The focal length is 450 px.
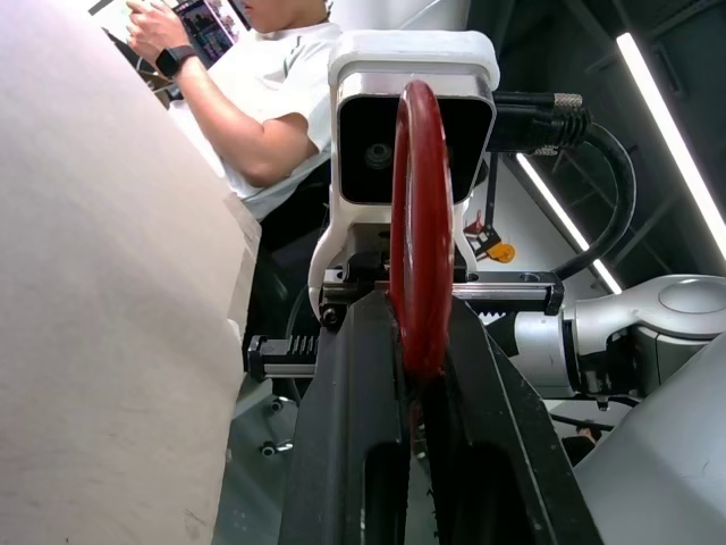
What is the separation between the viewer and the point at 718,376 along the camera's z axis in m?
0.212

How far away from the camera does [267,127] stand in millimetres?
853

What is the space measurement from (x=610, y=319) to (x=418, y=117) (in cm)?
26.2

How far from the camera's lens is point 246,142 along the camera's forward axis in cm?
83.1

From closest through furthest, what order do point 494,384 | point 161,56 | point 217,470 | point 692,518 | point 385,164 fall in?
1. point 494,384
2. point 385,164
3. point 692,518
4. point 217,470
5. point 161,56

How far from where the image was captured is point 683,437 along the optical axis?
0.656 feet

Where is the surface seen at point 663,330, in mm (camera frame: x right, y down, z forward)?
(175, 34, 258)

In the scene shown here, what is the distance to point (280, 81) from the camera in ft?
3.065

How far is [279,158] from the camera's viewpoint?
852 mm

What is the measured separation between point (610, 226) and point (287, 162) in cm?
75.7

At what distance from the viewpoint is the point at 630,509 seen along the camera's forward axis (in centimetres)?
19.2

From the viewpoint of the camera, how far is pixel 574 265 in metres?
0.188

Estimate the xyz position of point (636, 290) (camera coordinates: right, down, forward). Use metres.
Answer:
(0.181, 0.012, 0.293)

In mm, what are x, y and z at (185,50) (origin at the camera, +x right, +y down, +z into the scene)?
(-332, -419, 844)

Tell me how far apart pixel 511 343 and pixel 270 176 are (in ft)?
2.170

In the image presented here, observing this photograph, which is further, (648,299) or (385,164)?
(648,299)

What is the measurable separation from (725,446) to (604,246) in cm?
10.0

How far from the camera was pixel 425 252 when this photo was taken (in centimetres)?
6.2

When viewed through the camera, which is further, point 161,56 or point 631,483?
point 161,56

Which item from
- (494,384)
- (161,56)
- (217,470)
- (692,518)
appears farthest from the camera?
(161,56)

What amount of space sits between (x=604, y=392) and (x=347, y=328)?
0.269 metres

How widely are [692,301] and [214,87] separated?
828 mm

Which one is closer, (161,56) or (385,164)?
(385,164)
